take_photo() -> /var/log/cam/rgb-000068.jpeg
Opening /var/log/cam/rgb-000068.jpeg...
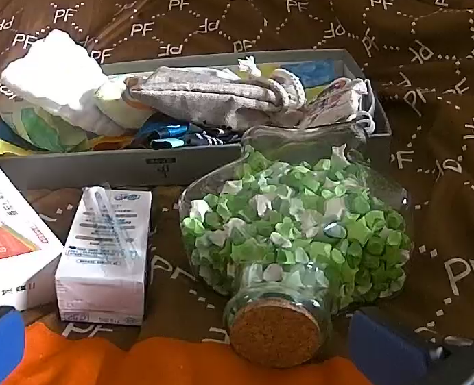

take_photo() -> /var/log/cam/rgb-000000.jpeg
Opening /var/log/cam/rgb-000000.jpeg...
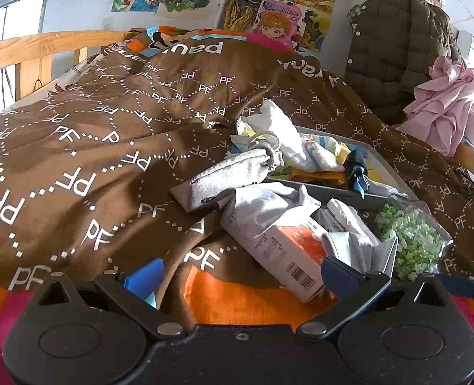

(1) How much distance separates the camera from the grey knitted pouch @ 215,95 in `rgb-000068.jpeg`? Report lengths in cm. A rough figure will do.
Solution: Around 38 centimetres.
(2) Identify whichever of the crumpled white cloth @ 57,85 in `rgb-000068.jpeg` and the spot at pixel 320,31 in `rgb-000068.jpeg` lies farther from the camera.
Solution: The spot at pixel 320,31 in `rgb-000068.jpeg`.
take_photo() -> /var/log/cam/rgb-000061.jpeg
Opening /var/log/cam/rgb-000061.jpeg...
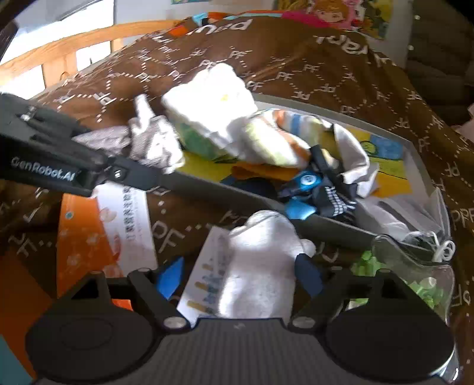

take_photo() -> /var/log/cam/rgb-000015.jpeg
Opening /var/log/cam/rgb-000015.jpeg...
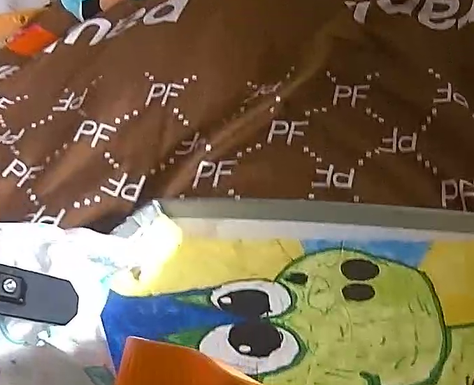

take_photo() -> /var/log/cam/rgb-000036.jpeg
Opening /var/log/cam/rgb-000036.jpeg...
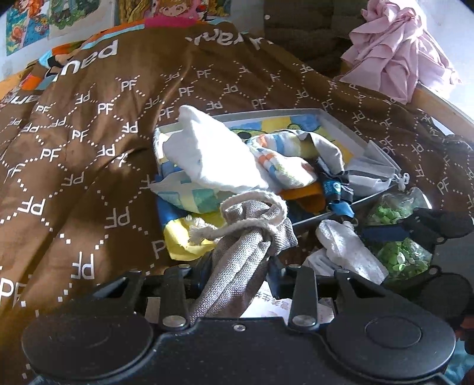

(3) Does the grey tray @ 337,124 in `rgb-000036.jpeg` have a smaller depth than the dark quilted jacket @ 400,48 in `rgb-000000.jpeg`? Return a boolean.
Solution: True
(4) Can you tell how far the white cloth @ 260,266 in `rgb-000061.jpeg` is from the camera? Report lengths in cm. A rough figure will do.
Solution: Around 15 centimetres.
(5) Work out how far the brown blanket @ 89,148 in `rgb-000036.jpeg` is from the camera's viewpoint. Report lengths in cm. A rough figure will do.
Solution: Around 28 centimetres.
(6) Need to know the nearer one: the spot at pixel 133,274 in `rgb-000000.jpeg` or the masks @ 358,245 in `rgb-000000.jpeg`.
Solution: The spot at pixel 133,274 in `rgb-000000.jpeg`.
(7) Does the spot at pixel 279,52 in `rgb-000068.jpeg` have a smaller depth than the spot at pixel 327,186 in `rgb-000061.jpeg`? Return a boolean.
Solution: False
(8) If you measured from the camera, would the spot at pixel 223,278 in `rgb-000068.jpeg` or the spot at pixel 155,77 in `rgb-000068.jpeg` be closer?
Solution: The spot at pixel 223,278 in `rgb-000068.jpeg`.
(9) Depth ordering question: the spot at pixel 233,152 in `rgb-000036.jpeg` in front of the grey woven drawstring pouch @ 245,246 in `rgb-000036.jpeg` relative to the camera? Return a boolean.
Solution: False
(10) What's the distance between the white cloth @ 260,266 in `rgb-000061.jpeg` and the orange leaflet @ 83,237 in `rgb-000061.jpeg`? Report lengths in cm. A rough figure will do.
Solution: Around 13 centimetres.
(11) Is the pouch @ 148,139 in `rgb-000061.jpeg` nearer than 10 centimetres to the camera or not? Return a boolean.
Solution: False
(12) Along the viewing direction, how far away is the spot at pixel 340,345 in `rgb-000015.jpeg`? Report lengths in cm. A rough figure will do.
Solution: Around 26 centimetres.
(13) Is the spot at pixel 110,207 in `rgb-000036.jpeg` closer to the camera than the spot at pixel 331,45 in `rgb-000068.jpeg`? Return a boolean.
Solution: True
